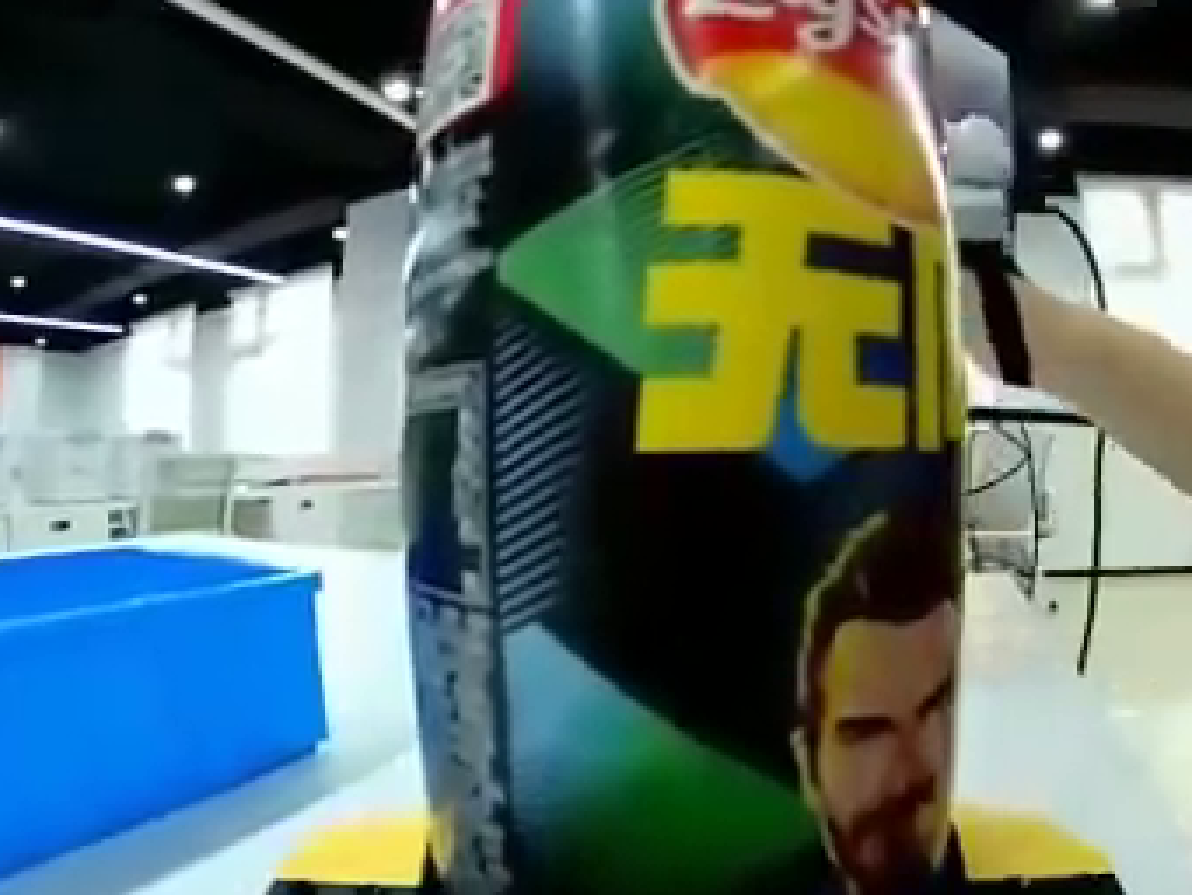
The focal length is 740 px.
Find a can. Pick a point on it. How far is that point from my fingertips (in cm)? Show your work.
Where the fingertips would meet: pixel (682, 749), depth ≈ 12.4 cm
Can: pixel (686, 393), depth ≈ 5.7 cm
Ahead = object depth - fingertip depth = 5.7 - 12.4 = -6.7 cm
Right of the fingertips ≈ 0.2 cm
Down from the fingertips ≈ -5.6 cm
Straight-line distance = sqrt(ahead^2 + right^2 + down^2) = sqrt((-6.7)^2 + 0.2^2 + (-5.6)^2) = 8.7 cm
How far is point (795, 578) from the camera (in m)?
0.059
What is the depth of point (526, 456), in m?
0.058
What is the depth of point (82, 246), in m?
4.082
